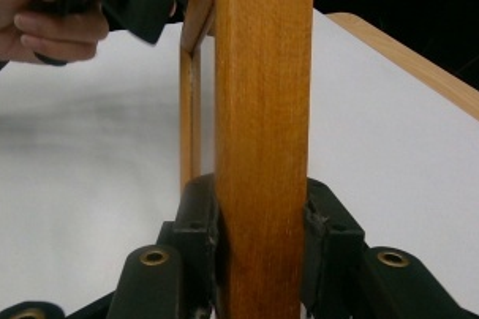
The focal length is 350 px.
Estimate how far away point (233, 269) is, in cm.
8.3
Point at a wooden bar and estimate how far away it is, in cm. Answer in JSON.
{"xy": [263, 27], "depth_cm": 7.5}
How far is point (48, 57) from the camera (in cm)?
24.7
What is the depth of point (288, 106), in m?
0.078
